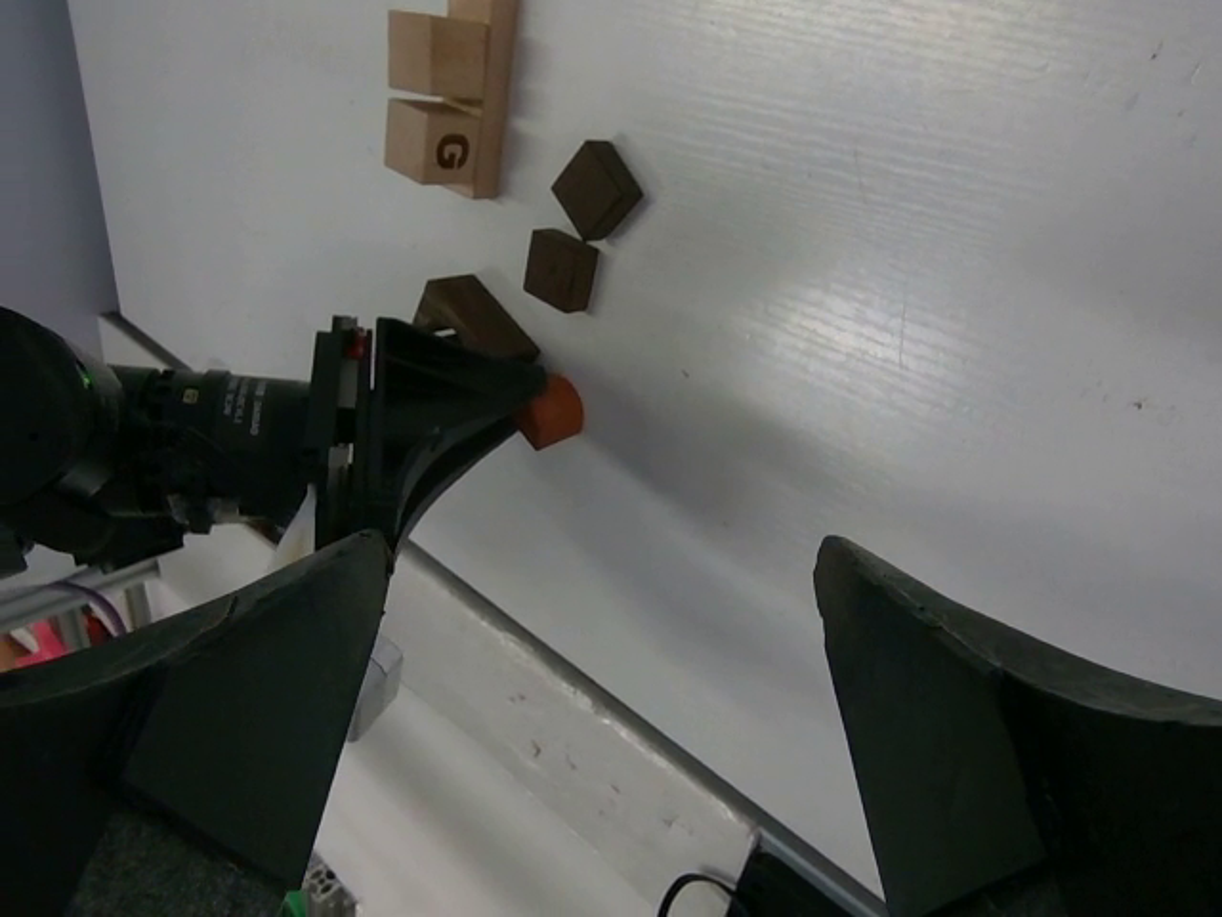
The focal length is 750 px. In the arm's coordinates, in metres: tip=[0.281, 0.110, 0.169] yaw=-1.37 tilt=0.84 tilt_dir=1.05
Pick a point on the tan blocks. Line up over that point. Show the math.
Tan blocks: at (455, 58)
Spot straight below the gripper: (907, 383)
Error right in the image ≈ -0.192 m
Error up in the image ≈ 0.116 m
Image right, in the arm's axes = (cos(yaw), sin(yaw)) = (cos(-1.37), sin(-1.37)) = (0.199, -0.980)
Image up, in the arm's axes = (-sin(yaw), cos(yaw)) = (0.980, 0.199)
Move = error right · image right + error up · image up = -0.192 · (0.199, -0.980) + 0.116 · (0.980, 0.199) = (0.075, 0.211) m
Goal = tip + move = (0.281, 0.110) + (0.075, 0.211) = (0.356, 0.321) m
Distance to move = √(0.075² + 0.211²) = 0.224 m
Lined up already (within 0.02 m)? 0.224 ≥ 0.02, so no
